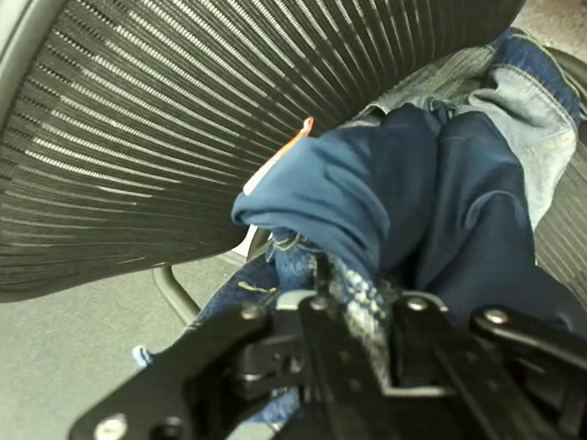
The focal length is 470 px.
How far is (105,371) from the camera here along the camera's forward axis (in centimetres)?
138.3

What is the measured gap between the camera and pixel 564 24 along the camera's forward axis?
1.04m

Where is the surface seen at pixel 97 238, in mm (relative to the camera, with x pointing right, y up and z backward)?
(-165, -16, -388)

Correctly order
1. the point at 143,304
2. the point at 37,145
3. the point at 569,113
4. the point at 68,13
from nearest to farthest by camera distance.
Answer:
the point at 68,13 → the point at 37,145 → the point at 569,113 → the point at 143,304

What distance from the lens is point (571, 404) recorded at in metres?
0.11

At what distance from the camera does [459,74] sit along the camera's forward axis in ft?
2.09

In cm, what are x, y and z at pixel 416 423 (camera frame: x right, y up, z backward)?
(2.2, -3.7, -8.9)

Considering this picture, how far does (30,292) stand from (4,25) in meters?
0.22

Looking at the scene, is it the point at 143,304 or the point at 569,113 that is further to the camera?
the point at 143,304

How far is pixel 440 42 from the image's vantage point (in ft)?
1.53

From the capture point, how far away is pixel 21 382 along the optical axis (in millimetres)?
1432

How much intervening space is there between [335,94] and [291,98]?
5.2 centimetres

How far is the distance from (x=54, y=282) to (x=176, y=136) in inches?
6.38

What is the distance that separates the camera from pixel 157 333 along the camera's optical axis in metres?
1.33

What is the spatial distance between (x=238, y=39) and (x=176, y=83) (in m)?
0.05

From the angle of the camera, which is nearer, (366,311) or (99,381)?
(366,311)

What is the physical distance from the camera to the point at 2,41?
22.5 centimetres

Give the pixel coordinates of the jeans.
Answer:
[460,183]
